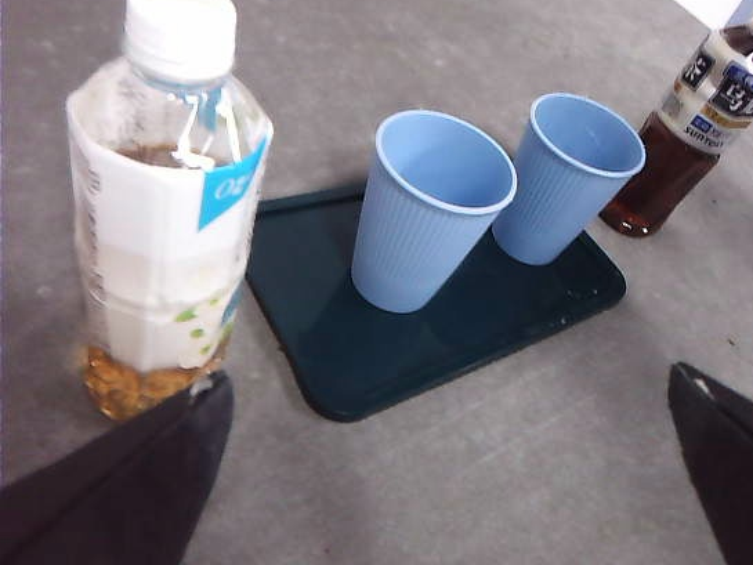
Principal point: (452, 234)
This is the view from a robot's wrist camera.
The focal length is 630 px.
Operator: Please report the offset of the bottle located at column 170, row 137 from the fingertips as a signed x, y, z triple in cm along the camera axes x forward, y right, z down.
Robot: (6.9, -8.7, -5.9)
